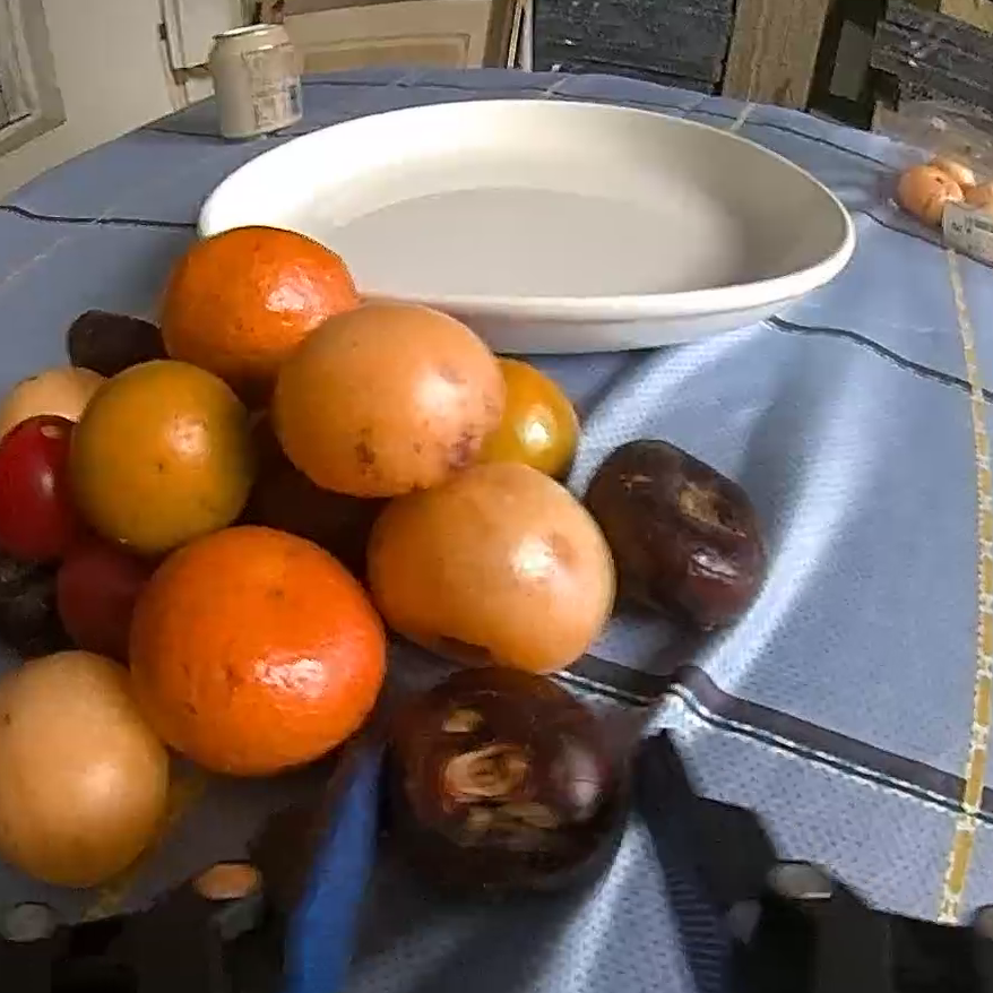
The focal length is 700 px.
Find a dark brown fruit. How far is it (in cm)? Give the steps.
Position in the image: (681, 530)
Edge pixels: (589, 485), (758, 590)
Apparent span = √((758 - 589)² + (590 - 485)²) = 199 px
True span ≈ 4.0 cm
Distance from the camera = focal length × true span / apparent span = 700 × 4.0 / 199 = 14.1 cm
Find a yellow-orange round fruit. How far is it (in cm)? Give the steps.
Position in the image: (486, 566)
Edge pixels: (371, 544), (615, 581)
Apparent span = √((615 - 371)² + (581 - 544)²) = 247 px
True span ≈ 4.3 cm
Distance from the camera = focal length × true span / apparent span = 700 × 4.3 / 247 = 12.2 cm
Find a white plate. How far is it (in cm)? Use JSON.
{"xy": [555, 224], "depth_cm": 26.5}
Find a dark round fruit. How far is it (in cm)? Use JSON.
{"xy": [103, 342], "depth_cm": 17.0}
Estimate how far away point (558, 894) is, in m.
0.108
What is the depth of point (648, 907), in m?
0.106
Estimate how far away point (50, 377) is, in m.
0.153
